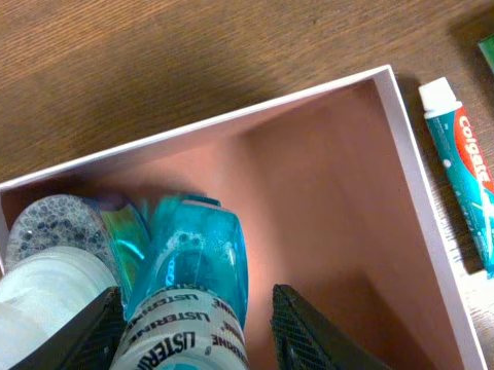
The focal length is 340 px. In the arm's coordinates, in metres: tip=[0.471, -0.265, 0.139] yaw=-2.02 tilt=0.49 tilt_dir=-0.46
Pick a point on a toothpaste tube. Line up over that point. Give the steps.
Toothpaste tube: pixel (449, 122)
Going straight down, the gripper lands at: (197, 303)
Gap right in the picture ≈ 0.167 m
Gap up in the picture ≈ 0.082 m
Picture right, in the arm's axes = (cos(yaw), sin(yaw)) = (cos(-2.02), sin(-2.02)) = (-0.434, -0.901)
Picture up, in the arm's axes = (-sin(yaw), cos(yaw)) = (0.901, -0.434)
Move = gap right × picture right + gap up × picture up = 0.167 × (-0.434, -0.901) + 0.082 × (0.901, -0.434) = (0.001, -0.186) m
Target = tip + move = (0.471, -0.265) + (0.001, -0.186) = (0.472, -0.451) m
Distance to move = √(0.001² + (-0.186)²) = 0.186 m
Lined up before moving (within 0.02 m)? 0.186 ≥ 0.02, so no
